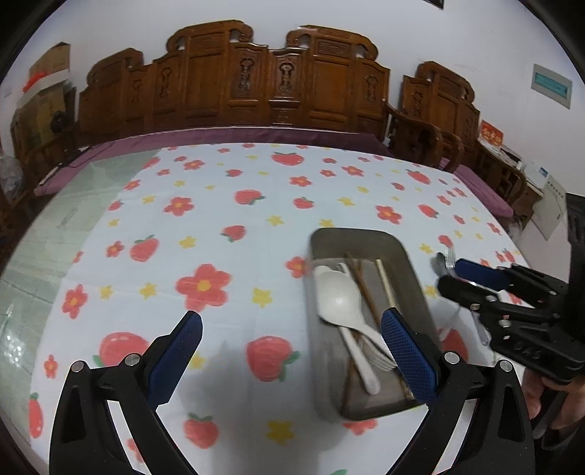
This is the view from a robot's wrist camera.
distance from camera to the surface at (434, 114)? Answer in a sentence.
That's 104.4 centimetres.
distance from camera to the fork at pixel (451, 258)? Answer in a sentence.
That's 32.0 centimetres.
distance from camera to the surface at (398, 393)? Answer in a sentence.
That's 18.1 centimetres.
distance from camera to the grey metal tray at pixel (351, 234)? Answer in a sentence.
That's 27.4 centimetres.
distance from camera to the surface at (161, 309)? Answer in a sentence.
That's 22.5 centimetres.
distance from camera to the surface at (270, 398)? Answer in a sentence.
That's 17.6 centimetres.
